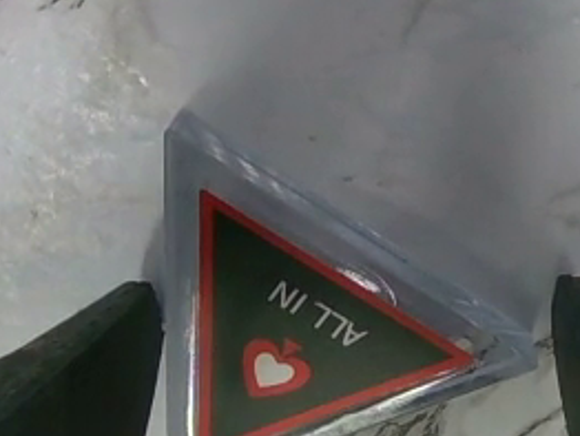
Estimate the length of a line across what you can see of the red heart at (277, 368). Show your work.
Physical size: about 1.1 cm
Edges: (244, 368), (311, 368)
Apparent size = 311 - 244 = 67 px
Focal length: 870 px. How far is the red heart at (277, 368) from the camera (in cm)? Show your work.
Depth = focal length * physical size / apparent size = 870 * 1.1 / 67 = 14.3 cm
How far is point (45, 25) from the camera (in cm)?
13.4
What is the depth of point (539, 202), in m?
0.144
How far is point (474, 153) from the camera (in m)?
0.141
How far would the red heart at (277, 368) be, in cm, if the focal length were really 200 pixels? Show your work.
Depth = focal length * physical size / apparent size = 200 * 1.1 / 67 = 3.3 cm
